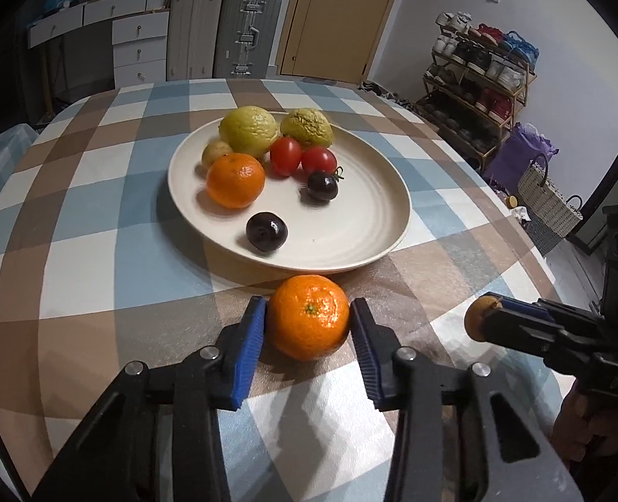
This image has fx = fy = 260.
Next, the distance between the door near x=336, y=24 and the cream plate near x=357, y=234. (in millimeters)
The distance of the door near x=336, y=24 from the cream plate near x=357, y=234 is about 2401 mm.
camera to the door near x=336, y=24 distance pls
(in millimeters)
Looking through the camera, the door near x=336, y=24 is about 1592 mm away.
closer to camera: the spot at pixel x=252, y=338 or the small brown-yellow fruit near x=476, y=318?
From the camera's viewpoint, the closer of the spot at pixel x=252, y=338 and the small brown-yellow fruit near x=476, y=318 is the spot at pixel x=252, y=338.
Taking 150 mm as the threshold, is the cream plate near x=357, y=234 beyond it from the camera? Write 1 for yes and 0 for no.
1
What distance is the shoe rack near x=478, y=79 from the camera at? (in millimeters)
From where the picture was taken, the shoe rack near x=478, y=79 is about 1091 mm away.
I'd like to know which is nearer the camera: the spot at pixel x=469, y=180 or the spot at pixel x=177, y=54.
Between the spot at pixel x=469, y=180 and the spot at pixel x=177, y=54, the one that comes first in depth is the spot at pixel x=469, y=180.
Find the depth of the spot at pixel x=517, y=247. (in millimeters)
In camera coordinates, the spot at pixel x=517, y=247 has a depth of 265 mm.
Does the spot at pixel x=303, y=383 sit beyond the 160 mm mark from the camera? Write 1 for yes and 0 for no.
0
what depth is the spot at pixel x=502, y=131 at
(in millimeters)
In camera coordinates, the spot at pixel x=502, y=131 has a depth of 1080 mm.
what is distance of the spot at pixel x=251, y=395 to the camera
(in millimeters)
The distance between the lens and the spot at pixel x=251, y=395 is 115 mm.
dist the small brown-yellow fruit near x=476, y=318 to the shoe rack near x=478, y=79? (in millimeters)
The vector from the small brown-yellow fruit near x=476, y=318 to the shoe rack near x=478, y=79 has a length of 1771 mm.
